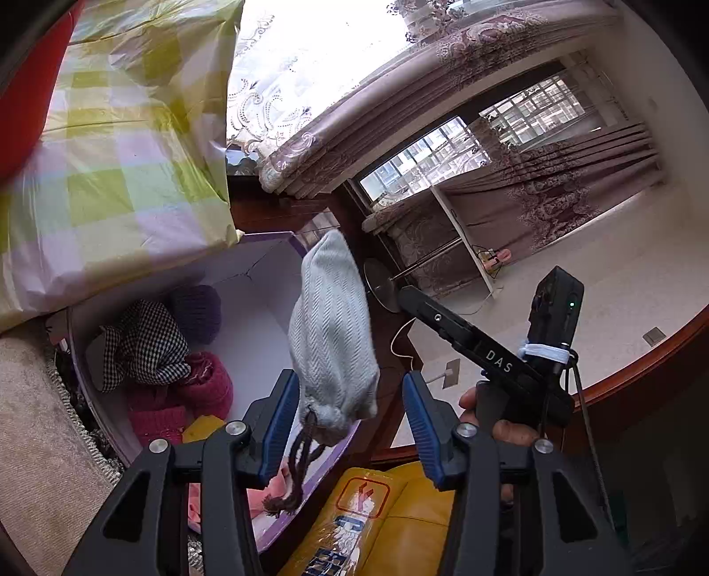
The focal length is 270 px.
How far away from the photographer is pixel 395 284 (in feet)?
6.579

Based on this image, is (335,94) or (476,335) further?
(335,94)

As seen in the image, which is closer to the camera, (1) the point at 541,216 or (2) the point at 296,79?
(2) the point at 296,79

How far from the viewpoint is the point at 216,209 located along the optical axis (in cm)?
22.9

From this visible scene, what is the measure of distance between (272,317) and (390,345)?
1.301m

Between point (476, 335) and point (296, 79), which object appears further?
point (296, 79)

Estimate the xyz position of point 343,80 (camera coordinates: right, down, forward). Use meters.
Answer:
(-0.026, -0.956, 0.866)

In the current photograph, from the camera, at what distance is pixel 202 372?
244 mm

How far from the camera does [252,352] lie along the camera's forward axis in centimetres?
36.7

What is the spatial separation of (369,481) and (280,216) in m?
1.278

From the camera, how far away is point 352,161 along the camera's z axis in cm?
126.8

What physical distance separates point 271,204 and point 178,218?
50.00 inches

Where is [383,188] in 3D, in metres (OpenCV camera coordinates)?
(0.274, -0.927, 2.016)

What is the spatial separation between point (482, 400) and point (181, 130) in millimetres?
402

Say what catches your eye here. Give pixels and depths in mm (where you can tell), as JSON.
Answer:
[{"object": "yellow packet", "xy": [372, 523], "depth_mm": 621}, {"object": "checked cloth", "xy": [146, 341], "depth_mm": 194}, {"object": "green-checked plastic bag", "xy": [115, 145]}, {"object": "dark drawstring", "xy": [296, 462]}]

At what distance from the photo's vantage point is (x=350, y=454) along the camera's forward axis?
1.105 meters

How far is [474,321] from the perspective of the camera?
1541 mm

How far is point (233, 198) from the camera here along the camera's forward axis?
44.46 inches
